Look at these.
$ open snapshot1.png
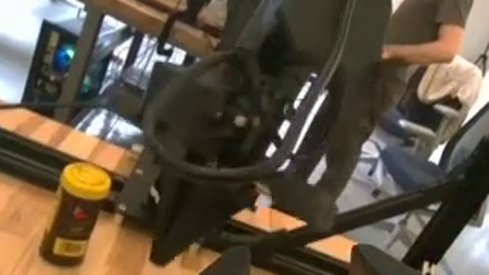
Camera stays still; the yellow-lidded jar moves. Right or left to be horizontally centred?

right

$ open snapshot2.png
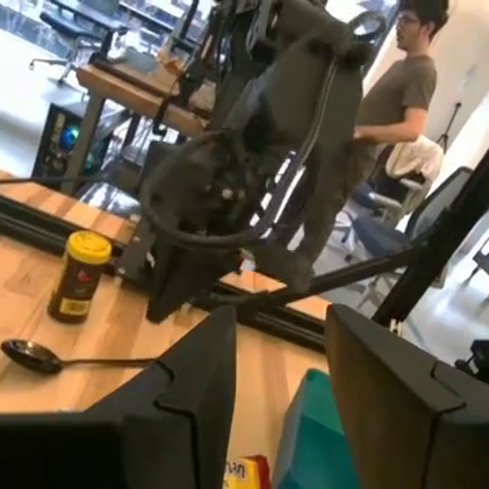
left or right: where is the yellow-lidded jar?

left

